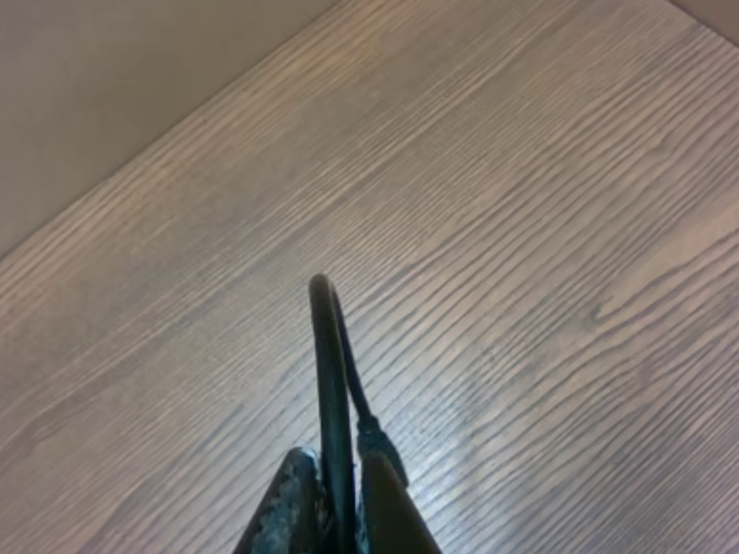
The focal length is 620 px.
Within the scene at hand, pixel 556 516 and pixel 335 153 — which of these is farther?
pixel 335 153

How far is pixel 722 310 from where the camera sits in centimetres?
44.9

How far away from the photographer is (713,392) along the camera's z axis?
43.2cm

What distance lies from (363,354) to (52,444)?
26.0cm

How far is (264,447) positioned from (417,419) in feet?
0.380

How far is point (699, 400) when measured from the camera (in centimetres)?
43.2

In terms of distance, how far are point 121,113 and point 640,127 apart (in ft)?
1.436

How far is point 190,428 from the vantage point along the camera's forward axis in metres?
0.478

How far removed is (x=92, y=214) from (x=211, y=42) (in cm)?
18.9

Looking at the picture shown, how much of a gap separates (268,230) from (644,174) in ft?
1.012

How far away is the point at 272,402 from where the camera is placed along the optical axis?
475mm

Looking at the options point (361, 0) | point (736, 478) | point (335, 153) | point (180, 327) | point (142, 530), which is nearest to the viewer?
point (736, 478)

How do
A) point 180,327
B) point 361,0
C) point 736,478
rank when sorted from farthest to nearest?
point 361,0, point 180,327, point 736,478

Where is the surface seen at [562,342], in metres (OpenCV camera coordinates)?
(0.141, 0.048, 0.458)

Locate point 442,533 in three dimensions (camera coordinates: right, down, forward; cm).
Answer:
(4.9, 17.4, 42.8)

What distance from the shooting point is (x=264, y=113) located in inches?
22.27

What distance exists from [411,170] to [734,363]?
27.8 cm

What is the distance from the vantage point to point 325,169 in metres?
0.536

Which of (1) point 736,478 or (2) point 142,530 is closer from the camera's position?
(1) point 736,478

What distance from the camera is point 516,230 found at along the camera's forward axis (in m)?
0.493

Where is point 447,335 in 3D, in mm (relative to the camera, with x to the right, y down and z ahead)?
(59, 44, 472)

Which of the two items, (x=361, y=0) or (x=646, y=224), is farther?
(x=361, y=0)

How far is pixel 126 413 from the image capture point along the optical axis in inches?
19.27
